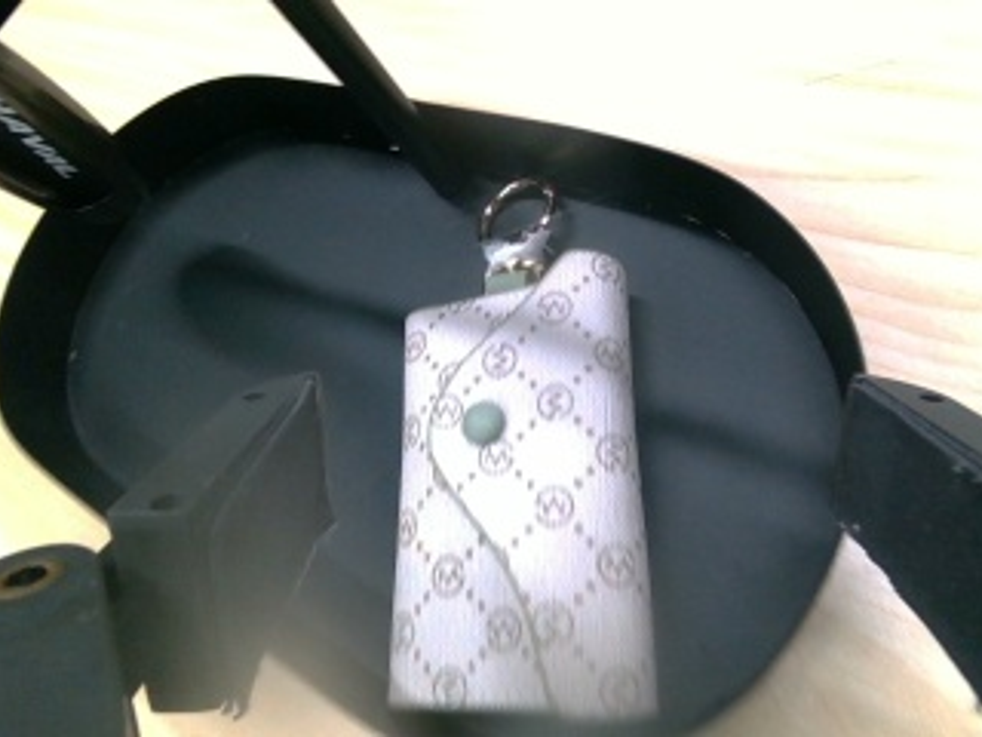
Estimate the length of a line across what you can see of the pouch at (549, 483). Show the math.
Real span ≈ 5.7 cm
Opposite edges: (403, 483), (639, 483)
Span in the image = 639 − 403 = 236 px
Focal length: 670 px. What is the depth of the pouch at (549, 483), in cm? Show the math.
Distance = focal length × real span / span in the image = 670 × 5.7 / 236 = 16.2 cm
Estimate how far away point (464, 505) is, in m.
0.156
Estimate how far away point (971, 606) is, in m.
0.073
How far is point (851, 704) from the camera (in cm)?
13.8
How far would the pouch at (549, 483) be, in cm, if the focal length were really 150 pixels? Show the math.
Distance = focal length × real span / span in the image = 150 × 5.7 / 236 = 3.6 cm
